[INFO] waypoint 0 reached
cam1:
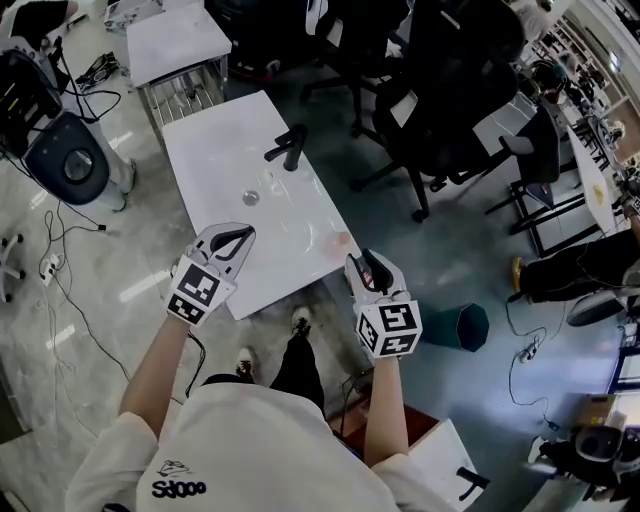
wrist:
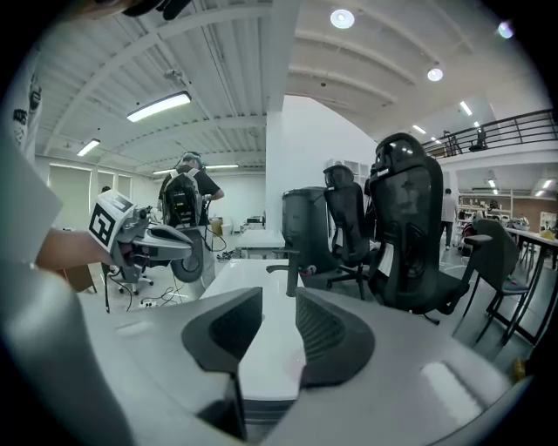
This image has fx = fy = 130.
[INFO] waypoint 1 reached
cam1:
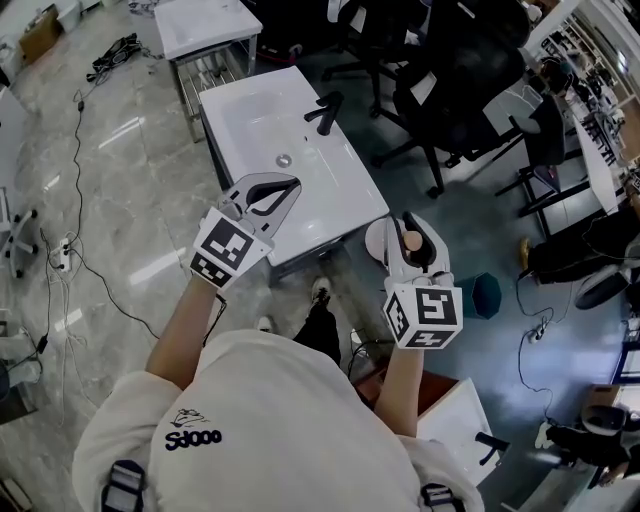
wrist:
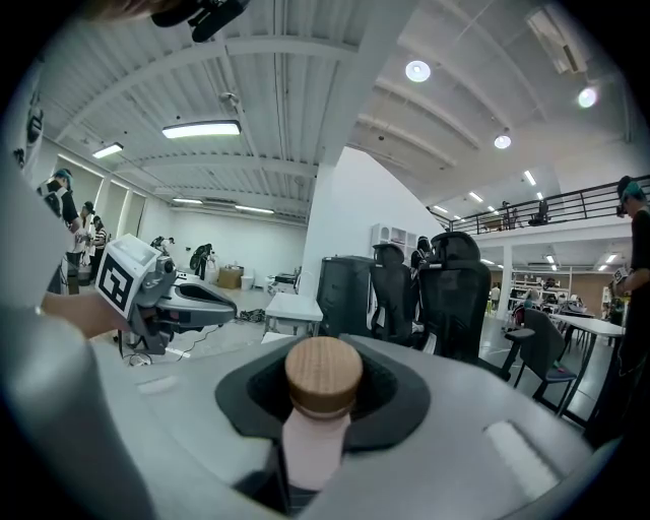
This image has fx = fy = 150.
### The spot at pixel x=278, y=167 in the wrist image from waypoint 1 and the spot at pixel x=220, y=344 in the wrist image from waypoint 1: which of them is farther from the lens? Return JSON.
{"result": "spot at pixel x=278, y=167 in the wrist image from waypoint 1"}

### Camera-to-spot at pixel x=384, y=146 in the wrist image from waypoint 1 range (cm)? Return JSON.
{"result_cm": 475}

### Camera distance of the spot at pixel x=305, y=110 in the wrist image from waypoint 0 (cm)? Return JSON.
{"result_cm": 249}

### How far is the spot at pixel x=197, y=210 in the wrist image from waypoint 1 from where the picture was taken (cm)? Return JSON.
{"result_cm": 435}

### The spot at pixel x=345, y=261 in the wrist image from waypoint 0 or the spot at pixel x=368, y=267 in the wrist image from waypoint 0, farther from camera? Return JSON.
{"result": "spot at pixel x=368, y=267 in the wrist image from waypoint 0"}

